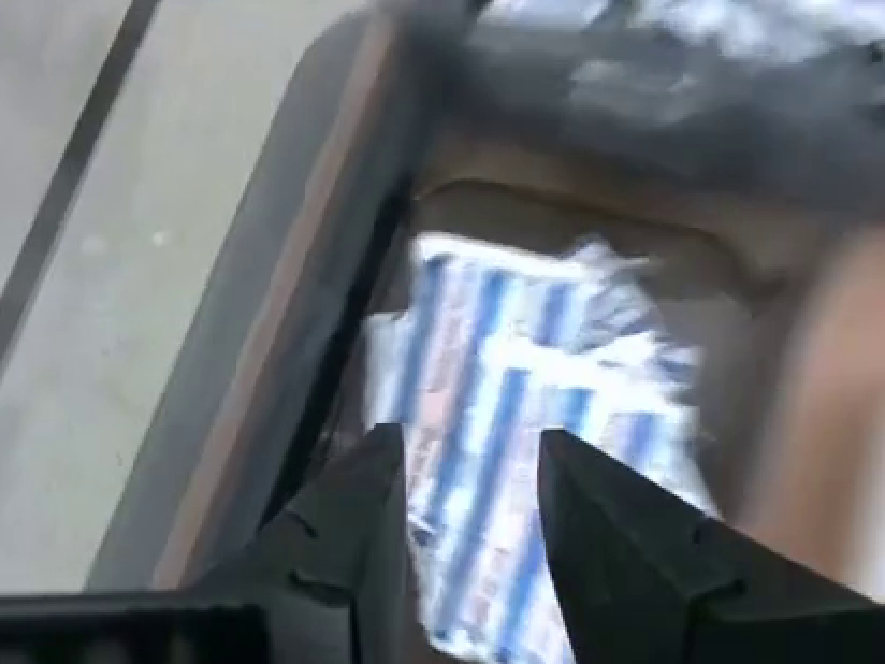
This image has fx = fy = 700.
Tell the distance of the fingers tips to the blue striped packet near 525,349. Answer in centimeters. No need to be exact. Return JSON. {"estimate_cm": 10}
